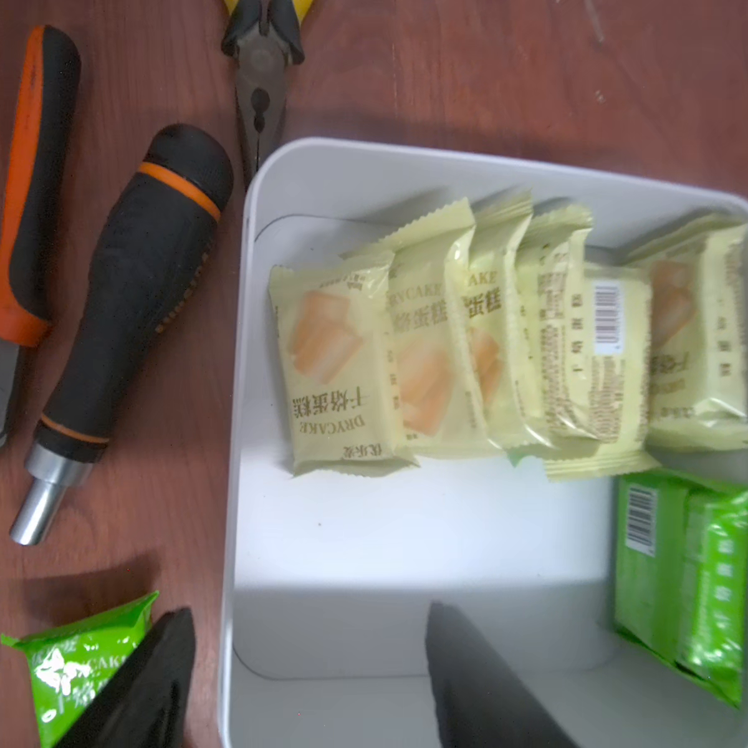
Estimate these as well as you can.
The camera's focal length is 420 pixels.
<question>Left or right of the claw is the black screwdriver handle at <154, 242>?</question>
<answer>Left</answer>
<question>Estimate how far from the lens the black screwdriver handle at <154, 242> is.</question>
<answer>About 0.146 meters</answer>
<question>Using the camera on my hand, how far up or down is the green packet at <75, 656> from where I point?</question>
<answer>0.065 meters down</answer>
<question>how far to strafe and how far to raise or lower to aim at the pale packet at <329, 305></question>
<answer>0.005 meters right; 0.042 meters up</answer>
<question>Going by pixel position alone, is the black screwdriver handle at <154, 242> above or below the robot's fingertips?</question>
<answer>Above</answer>
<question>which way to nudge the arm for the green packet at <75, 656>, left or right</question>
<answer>Left</answer>
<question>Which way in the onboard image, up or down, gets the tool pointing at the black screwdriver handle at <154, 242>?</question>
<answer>Up</answer>
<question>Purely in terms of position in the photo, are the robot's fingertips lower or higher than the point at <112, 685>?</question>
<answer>Higher</answer>
